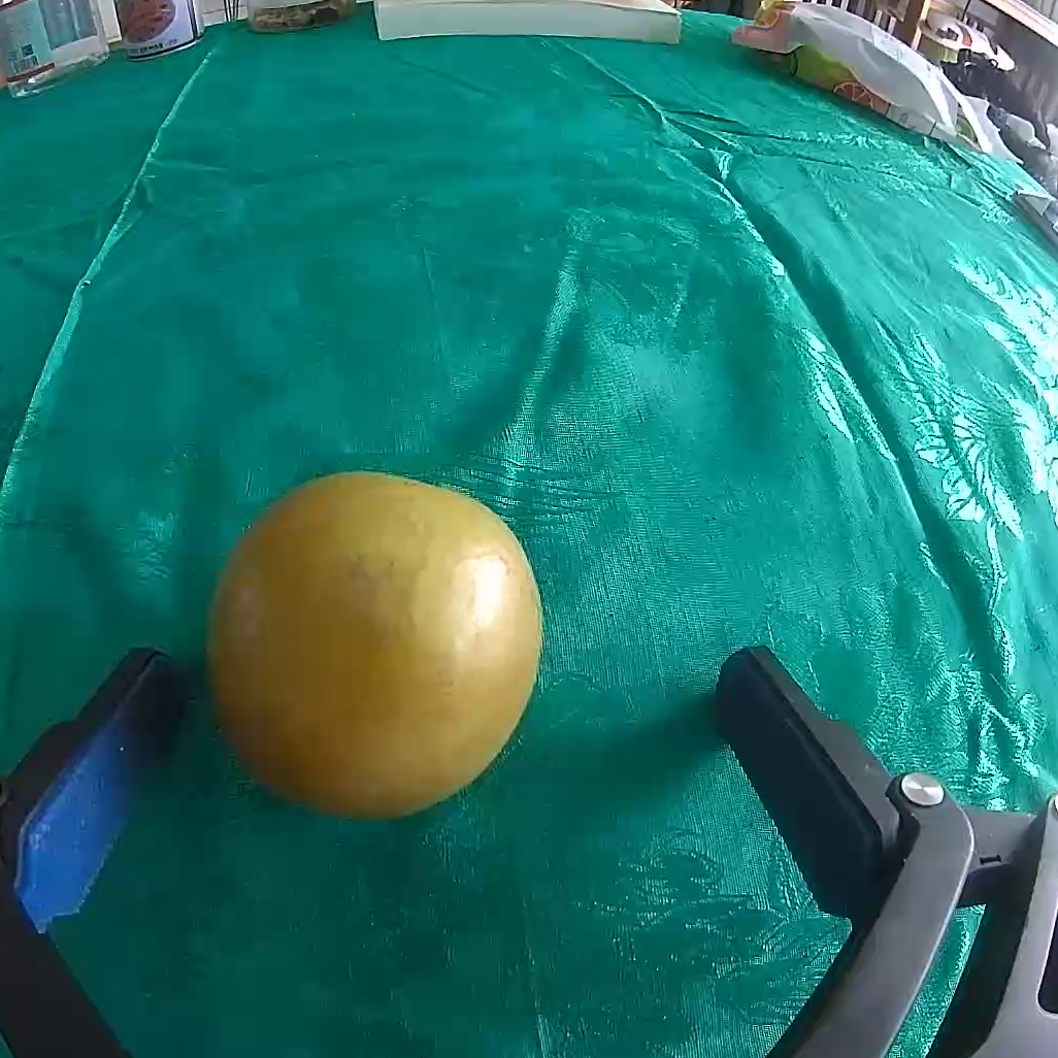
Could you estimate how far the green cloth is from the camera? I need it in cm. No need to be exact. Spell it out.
sixteen centimetres

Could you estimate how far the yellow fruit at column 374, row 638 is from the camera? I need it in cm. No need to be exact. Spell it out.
eight centimetres

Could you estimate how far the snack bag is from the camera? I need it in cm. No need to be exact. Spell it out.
twenty-nine centimetres

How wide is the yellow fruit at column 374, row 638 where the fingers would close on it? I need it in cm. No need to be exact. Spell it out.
five centimetres

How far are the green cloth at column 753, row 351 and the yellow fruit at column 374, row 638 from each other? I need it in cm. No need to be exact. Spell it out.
fourteen centimetres

